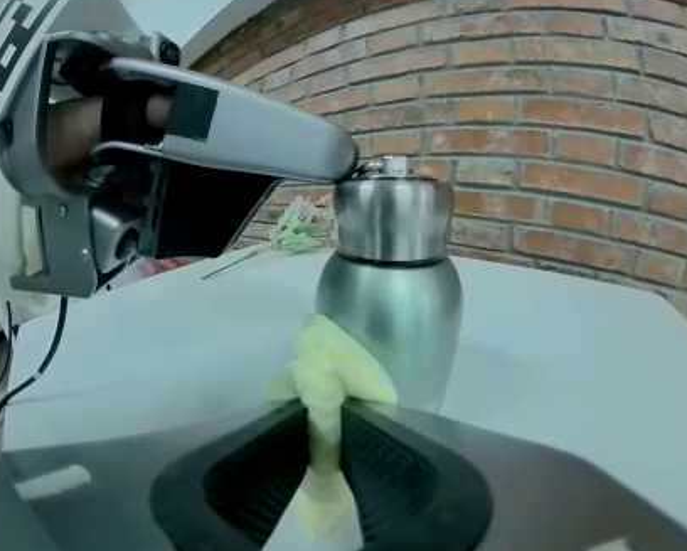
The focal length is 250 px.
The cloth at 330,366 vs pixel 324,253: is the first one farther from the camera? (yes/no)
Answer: no
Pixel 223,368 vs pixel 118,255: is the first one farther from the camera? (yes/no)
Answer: yes
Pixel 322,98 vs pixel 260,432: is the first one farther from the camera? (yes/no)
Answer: yes
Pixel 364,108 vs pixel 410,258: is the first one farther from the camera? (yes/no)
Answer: yes
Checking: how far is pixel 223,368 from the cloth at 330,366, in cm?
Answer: Straight line: 14.5 centimeters.
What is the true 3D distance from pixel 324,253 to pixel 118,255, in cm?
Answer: It comes to 41.1 centimeters.
